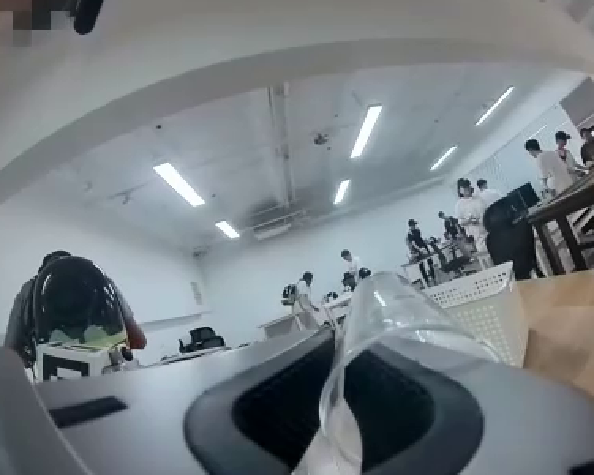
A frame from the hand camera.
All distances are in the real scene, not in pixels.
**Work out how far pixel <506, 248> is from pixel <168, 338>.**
Approximately 5.24 m

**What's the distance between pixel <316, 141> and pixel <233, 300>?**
Approximately 4.59 m

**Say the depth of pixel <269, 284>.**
Approximately 5.99 m

